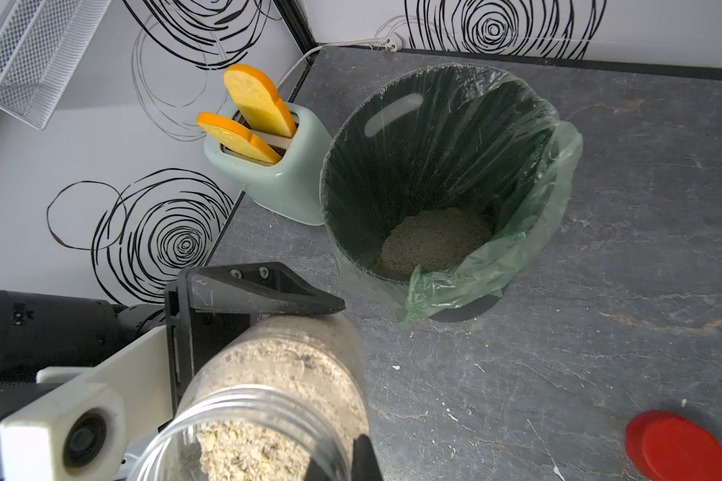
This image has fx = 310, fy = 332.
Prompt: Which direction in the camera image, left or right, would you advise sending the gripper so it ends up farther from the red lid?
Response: Left.

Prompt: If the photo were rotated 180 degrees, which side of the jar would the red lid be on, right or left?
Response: Left.

